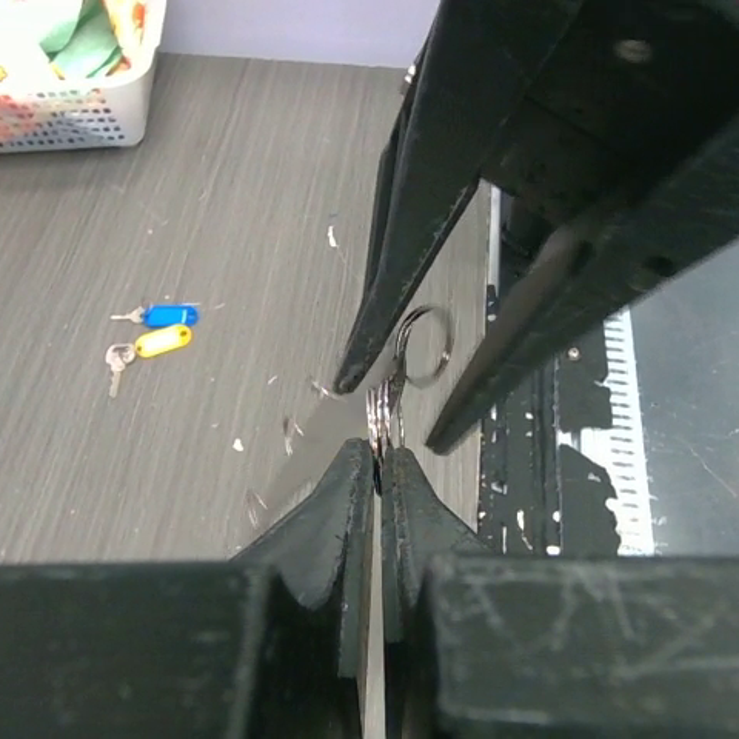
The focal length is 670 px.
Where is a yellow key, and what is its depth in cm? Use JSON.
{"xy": [165, 339], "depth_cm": 58.1}
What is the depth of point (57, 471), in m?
0.517
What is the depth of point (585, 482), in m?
0.508
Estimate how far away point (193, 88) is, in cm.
77.6
